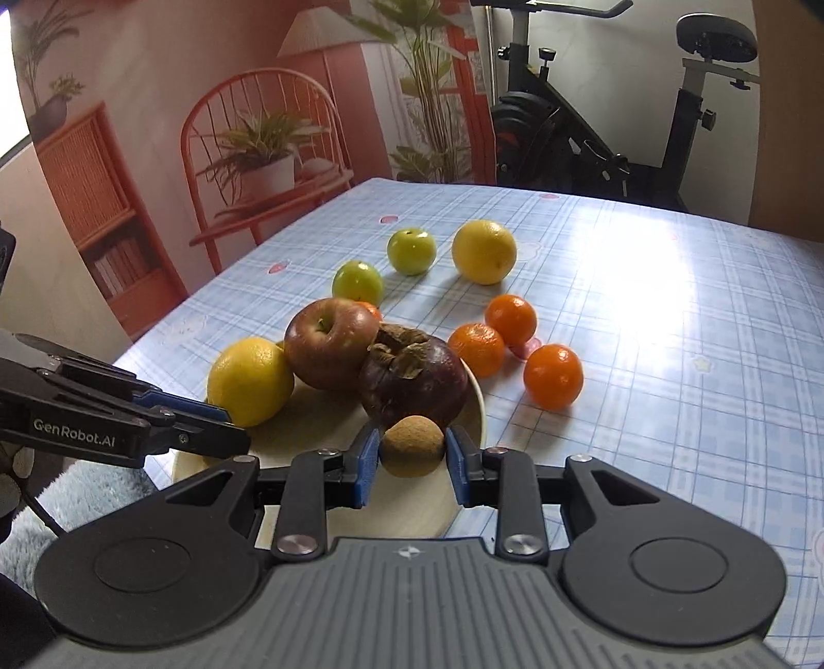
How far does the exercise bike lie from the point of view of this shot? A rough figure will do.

1050 mm

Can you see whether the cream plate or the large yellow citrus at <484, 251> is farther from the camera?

The large yellow citrus

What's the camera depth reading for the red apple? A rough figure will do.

229 mm

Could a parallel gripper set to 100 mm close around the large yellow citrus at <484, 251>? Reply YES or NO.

YES

